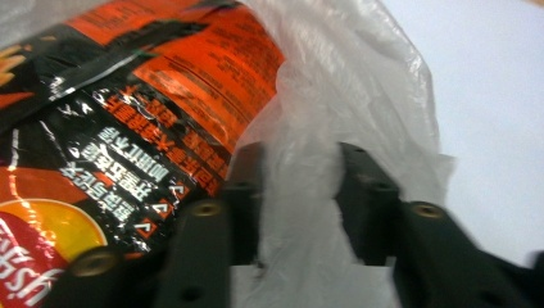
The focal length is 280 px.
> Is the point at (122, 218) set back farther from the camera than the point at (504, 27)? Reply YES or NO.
NO
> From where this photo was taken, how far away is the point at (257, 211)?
0.077 m
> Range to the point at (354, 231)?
0.082 m
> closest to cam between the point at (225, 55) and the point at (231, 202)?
the point at (231, 202)
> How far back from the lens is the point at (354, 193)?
0.082 m
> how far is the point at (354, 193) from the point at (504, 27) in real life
0.271 m
